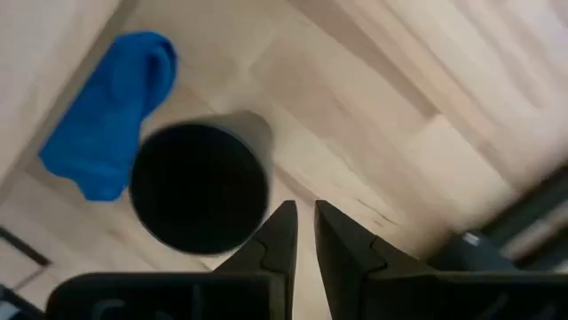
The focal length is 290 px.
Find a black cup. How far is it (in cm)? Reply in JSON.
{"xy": [201, 168], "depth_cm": 15.0}
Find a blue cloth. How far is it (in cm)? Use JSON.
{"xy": [87, 154], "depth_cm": 26.6}
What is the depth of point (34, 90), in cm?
12.5
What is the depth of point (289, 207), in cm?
9.8
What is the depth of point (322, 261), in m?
0.09
